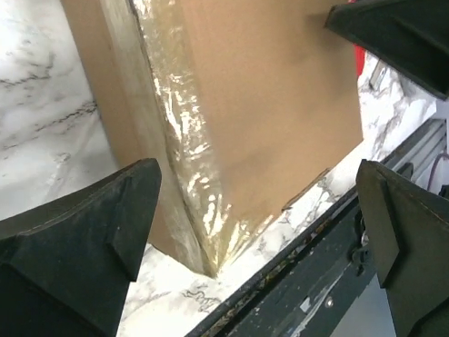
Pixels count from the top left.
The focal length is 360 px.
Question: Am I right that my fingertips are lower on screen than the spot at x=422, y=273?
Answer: no

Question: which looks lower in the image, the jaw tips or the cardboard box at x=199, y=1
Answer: the jaw tips

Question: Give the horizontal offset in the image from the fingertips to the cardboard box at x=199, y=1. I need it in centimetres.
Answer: left: 2.7

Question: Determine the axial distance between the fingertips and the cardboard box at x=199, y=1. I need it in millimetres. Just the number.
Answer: 65

